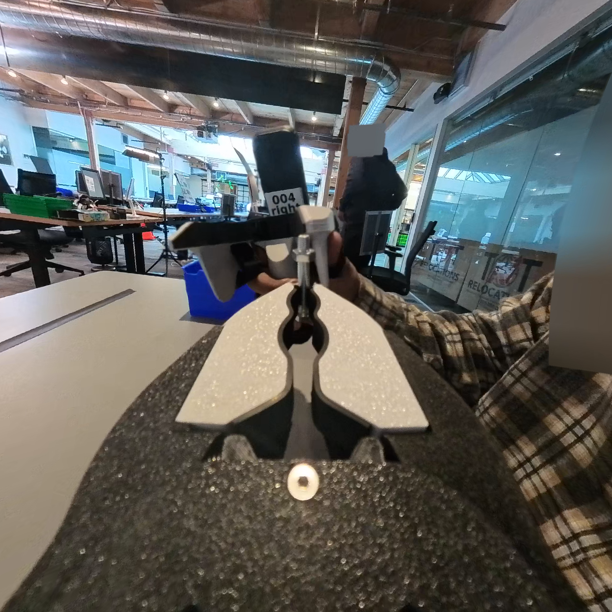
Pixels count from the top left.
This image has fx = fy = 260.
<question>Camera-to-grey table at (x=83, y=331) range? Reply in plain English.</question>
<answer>Maybe 422 mm.</answer>
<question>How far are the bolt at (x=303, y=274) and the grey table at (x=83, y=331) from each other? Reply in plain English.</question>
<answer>Best guess: 471 mm.</answer>
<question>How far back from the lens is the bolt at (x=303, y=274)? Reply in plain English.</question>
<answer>Estimated at 130 mm.</answer>
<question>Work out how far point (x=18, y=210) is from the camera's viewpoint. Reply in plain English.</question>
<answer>Looks like 1778 mm.</answer>
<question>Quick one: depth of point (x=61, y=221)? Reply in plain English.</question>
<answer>I'd say 1752 mm.</answer>
